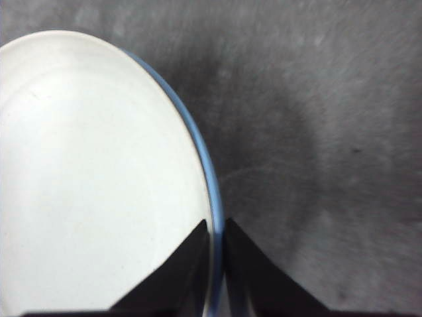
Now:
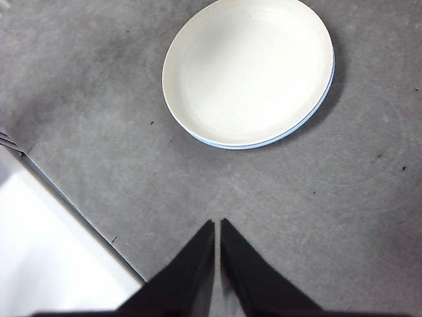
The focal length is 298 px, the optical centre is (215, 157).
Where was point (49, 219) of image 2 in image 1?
out of view
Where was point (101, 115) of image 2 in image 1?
out of view
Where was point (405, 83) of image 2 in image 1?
[336, 144]
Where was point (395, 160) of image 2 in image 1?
[373, 300]
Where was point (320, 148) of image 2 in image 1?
hidden
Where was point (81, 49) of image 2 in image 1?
out of view
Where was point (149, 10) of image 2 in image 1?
out of view
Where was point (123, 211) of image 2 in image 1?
out of view
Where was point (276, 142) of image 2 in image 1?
hidden
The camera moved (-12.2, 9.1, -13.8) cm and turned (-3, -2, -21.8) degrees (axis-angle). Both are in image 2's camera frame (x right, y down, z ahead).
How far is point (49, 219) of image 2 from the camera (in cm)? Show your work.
Same point in image 1: out of view, so can't triangulate
Depth by eye ≈ 40.8 cm
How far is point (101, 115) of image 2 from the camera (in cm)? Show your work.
Same point in image 1: out of view, so can't triangulate
Depth by eye ≈ 44.3 cm
